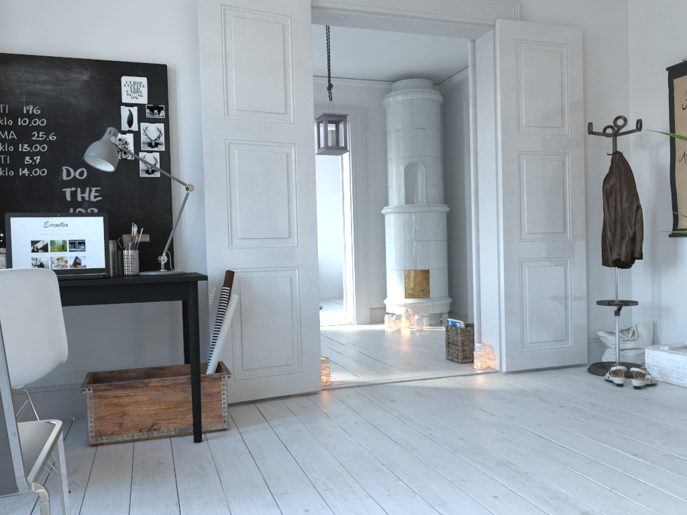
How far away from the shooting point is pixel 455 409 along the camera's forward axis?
314cm

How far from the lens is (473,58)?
4246 millimetres

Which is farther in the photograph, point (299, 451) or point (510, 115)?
point (510, 115)

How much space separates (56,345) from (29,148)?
55.8 inches

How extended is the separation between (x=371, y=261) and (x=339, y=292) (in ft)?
13.5

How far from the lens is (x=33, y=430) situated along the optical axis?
53.5 inches

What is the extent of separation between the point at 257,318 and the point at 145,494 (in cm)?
138

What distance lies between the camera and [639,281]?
4.31 meters

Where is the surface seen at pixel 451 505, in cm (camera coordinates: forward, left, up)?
(197, -36, -79)

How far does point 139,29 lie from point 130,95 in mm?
391

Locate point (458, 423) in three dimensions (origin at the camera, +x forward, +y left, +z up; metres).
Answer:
(2.89, -0.56, -0.75)

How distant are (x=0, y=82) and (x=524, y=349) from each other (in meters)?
3.46

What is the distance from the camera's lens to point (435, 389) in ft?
11.8

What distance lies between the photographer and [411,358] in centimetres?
465

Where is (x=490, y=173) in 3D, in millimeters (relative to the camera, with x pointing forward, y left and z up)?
(4065, -1006, 650)

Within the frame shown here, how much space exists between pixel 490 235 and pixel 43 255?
2.75 meters

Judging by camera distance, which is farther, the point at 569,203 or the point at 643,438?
the point at 569,203

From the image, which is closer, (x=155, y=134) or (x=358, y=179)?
(x=155, y=134)

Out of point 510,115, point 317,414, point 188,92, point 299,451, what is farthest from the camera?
point 510,115

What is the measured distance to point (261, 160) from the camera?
3.38 metres

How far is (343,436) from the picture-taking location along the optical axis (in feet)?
8.96

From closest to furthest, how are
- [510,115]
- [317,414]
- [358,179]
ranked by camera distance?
[317,414] → [510,115] → [358,179]

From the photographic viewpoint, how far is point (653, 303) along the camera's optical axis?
4.20m
